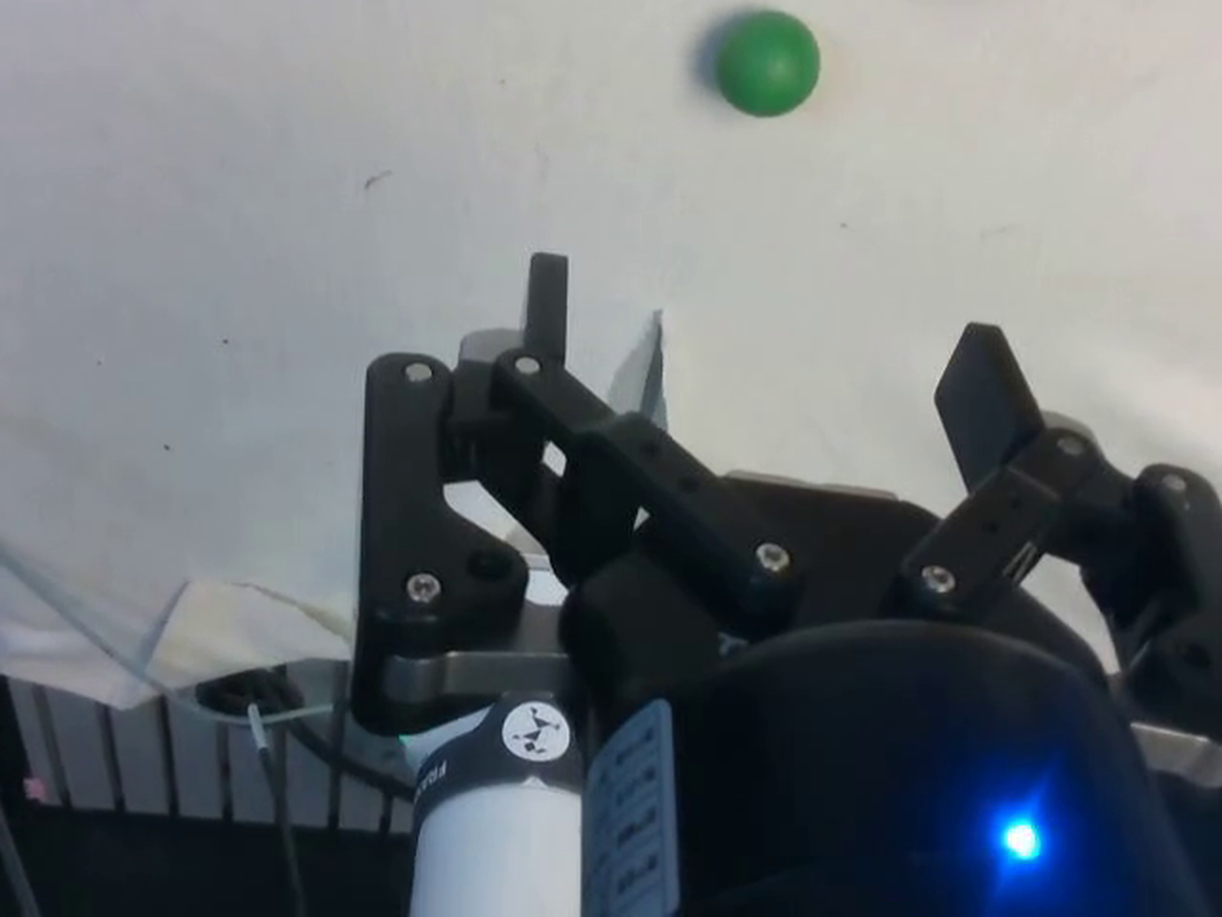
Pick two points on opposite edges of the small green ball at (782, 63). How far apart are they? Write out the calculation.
Actual size ≈ 4.2 cm
Opposite edges: (716, 63), (820, 63)
Size in the image = 820 − 716 = 104 px
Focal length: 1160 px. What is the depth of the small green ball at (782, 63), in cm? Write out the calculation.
Distance from the camera = focal length × actual size / size in the image = 1160 × 4.2 / 104 = 46.8 cm
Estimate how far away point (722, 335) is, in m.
0.607
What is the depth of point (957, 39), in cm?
50.7
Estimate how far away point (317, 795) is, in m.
0.886
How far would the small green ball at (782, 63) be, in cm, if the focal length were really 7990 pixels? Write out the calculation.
Distance from the camera = focal length × actual size / size in the image = 7990 × 4.2 / 104 = 322.7 cm
